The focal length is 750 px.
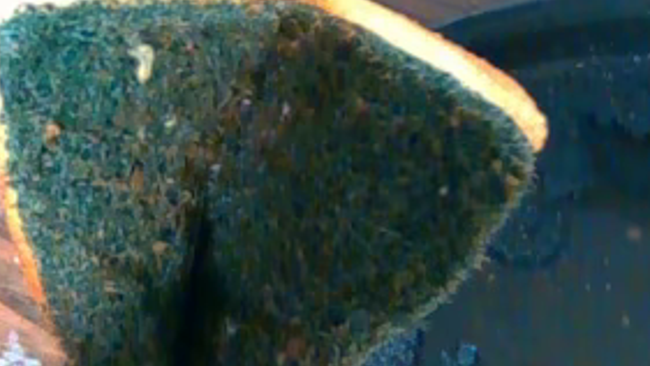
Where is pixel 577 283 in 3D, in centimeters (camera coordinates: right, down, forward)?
(6.9, 2.7, 23.2)

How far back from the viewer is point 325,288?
0.241ft

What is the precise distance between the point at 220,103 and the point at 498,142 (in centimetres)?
2.5

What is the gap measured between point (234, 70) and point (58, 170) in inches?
0.74

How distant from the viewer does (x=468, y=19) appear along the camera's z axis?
0.756 feet

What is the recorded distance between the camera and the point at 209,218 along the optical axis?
0.075 metres

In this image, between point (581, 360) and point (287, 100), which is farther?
point (581, 360)

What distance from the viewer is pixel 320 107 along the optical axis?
2.79 inches

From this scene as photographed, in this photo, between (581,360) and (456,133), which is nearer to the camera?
(456,133)

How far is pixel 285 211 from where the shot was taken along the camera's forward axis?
73 millimetres

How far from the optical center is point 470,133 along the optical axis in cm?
6.9

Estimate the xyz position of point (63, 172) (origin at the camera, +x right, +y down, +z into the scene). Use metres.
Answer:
(-0.024, -0.001, 0.066)

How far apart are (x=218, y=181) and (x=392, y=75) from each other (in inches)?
0.76

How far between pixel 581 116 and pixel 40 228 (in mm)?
197

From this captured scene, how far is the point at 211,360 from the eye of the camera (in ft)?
0.248

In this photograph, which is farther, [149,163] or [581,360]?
[581,360]

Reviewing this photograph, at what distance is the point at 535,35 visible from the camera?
9.02 inches

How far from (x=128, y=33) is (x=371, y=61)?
0.072ft

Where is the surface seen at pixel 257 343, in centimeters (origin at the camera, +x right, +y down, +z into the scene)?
(-0.7, 1.6, 7.5)

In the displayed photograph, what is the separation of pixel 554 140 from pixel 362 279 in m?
0.173

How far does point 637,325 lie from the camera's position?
23.3 cm
